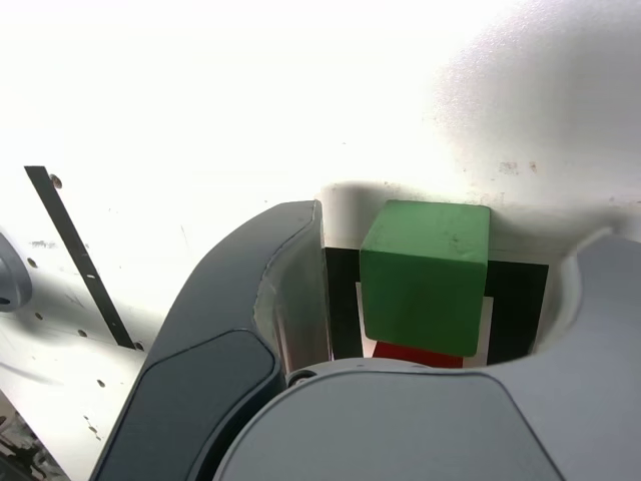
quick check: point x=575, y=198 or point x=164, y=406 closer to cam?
Point x=164, y=406.
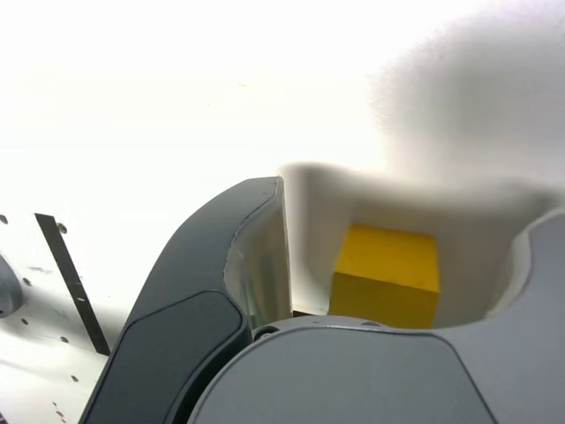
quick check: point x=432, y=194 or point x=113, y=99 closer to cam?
Point x=432, y=194.
